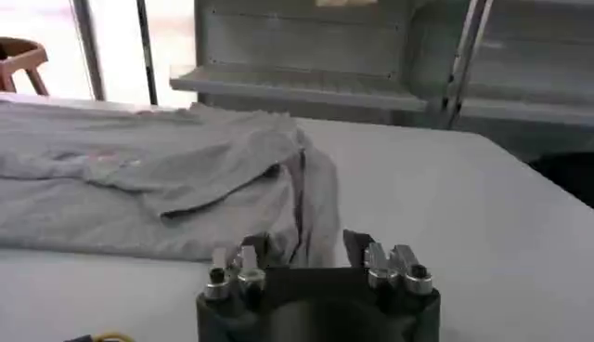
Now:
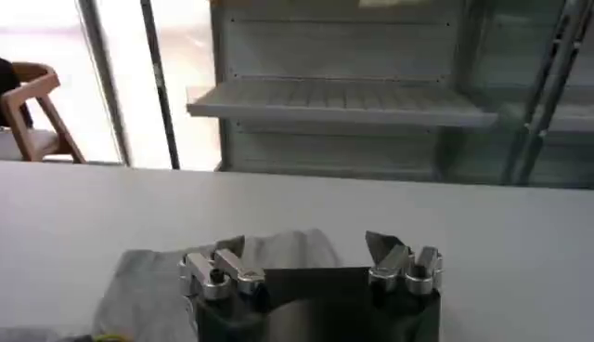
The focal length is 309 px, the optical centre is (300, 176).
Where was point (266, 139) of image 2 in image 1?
hidden
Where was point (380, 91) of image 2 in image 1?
[338, 80]
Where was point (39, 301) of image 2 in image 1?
[83, 147]
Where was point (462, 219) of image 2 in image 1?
[351, 135]
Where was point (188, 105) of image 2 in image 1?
[171, 79]
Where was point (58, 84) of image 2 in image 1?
[46, 59]
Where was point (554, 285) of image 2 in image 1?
[386, 157]
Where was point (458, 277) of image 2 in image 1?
[332, 152]
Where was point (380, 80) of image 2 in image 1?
[340, 72]
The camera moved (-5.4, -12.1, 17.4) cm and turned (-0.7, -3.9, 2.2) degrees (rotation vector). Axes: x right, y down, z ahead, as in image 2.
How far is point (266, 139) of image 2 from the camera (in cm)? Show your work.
Same point in image 1: hidden, so can't triangulate
Depth by eye ~ 132.7 cm
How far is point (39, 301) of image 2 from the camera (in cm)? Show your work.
Same point in image 1: (83, 147)
Lens distortion: small
Corrected for the turn = (83, 147) rotated by (0.7, 3.9, -2.2) degrees = (112, 152)
Shift in y = 152 - 301 = -149 px
Pixels from centre = 152 - 176 = -24 px
Depth = (focal length * move down - pixels from centre * move ahead) / shift = (309 * (-12.1) - (-24) * 17.4) / (-149) = (-3738.9 - (-417.6)) / (-149) = -3321.3 / (-149) = 22.3 cm
